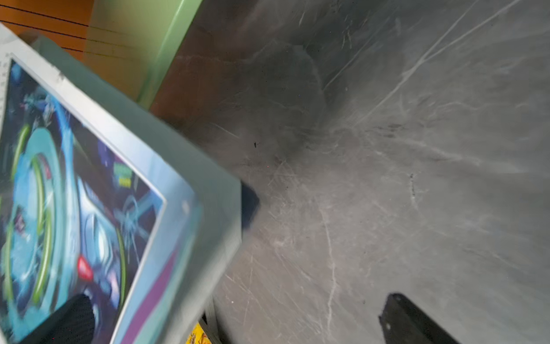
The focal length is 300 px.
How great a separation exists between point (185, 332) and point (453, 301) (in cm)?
14.8

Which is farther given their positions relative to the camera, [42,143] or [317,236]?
[317,236]

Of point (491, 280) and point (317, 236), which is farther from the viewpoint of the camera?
point (317, 236)

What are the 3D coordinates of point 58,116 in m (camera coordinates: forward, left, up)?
(0.137, 0.111, 0.026)

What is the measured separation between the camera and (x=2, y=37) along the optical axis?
16.4 centimetres

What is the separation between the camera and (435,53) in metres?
0.182

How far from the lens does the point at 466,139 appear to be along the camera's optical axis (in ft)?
0.573

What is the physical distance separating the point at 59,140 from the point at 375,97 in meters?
0.195

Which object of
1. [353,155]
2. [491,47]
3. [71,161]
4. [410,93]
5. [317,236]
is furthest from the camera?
[317,236]

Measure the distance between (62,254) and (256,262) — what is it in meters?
0.189

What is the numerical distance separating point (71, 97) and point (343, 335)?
23.1cm

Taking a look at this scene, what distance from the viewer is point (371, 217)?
21.6 centimetres

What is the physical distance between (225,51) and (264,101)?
9.5 centimetres

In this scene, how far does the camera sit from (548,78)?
0.151 meters

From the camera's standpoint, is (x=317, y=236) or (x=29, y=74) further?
(x=317, y=236)

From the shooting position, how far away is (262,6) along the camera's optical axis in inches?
11.39

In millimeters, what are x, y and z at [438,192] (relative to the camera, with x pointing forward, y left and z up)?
(186, -92, -10)

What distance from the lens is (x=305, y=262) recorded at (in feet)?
0.854

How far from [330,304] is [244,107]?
0.622 feet

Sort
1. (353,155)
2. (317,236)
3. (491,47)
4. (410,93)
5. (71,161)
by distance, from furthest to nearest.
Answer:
1. (317,236)
2. (353,155)
3. (410,93)
4. (491,47)
5. (71,161)

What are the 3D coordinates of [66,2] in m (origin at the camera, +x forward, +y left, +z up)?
(0.482, 0.386, 0.292)

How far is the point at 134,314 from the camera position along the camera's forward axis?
0.381 ft

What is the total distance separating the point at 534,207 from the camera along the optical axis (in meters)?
0.157
